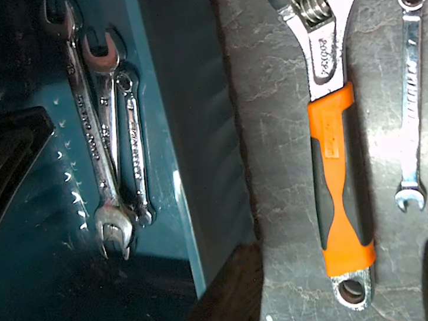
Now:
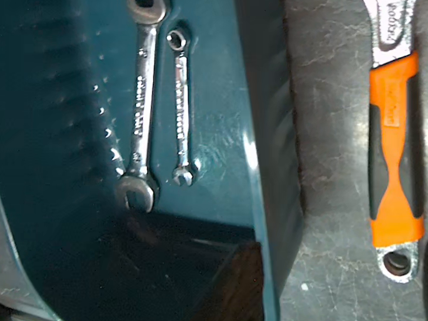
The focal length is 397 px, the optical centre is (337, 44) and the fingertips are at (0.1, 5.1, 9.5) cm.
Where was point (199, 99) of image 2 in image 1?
[152, 139]
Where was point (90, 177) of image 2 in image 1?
[52, 222]
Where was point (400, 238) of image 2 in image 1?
[352, 267]
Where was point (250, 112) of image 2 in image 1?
[175, 156]
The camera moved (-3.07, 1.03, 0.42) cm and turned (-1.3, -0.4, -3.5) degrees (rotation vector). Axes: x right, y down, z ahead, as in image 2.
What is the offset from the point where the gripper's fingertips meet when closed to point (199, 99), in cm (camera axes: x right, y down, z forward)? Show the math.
In image 1: (152, 139)
Lens distortion: small
With the camera's turn undone = (152, 139) rotated by (1.3, 0.4, 3.5) degrees = (151, 118)
Shift in x = 151 − 199 = -48 px
Pixels from centre = 151 − 337 = -186 px
Depth = (focal length × move right − pixels from centre × move ahead) / shift = (397 × (-3.07) − (-186) × 0.42) / (-48) = (-1218.79 − (-78.12)) / (-48) = -1140.67 / (-48) = 23.8 cm
Right of the camera ≈ -8.3 cm
Down from the camera ≈ 3.1 cm
From the fingertips = (right, down, depth) − fingertips = (-8.3, 3.1, 23.8) − (0.1, 5.1, 9.5) = (-8.4, -2.0, 14.3) cm
Would closing now pinch that exact spot? no
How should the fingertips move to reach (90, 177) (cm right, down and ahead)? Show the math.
In image 1: (52, 222)
Lens distortion: small
With the camera's turn undone = (52, 222) rotated by (1.3, 0.4, 3.5) degrees = (49, 193)
Shift in x = 49 − 90 = -41 px
Pixels from centre = 49 − 337 = -288 px
Depth = (focal length × move right − pixels from centre × move ahead) / shift = (397 × (-3.07) − (-288) × 0.42) / (-41) = (-1218.79 − (-120.96)) / (-41) = -1097.83 / (-41) = 26.8 cm
Right of the camera ≈ -16.7 cm
Down from the camera ≈ 8.4 cm
From the fingertips = (right, down, depth) − fingertips = (-16.7, 8.4, 26.8) − (0.1, 5.1, 9.5) = (-16.8, 3.3, 17.3) cm
Would closing now pinch that exact spot? no
